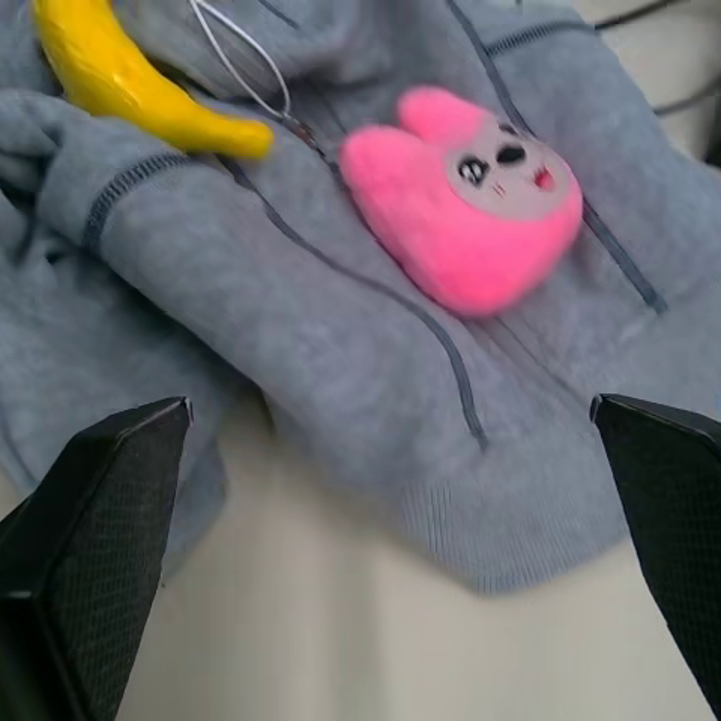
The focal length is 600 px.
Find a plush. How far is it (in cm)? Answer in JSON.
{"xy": [475, 209], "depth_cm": 21.9}
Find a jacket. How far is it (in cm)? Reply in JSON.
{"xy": [361, 344], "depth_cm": 18.0}
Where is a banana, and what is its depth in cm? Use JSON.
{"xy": [128, 75], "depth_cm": 21.4}
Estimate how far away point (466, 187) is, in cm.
22.3
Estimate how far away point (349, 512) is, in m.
0.206
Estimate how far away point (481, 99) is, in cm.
26.6
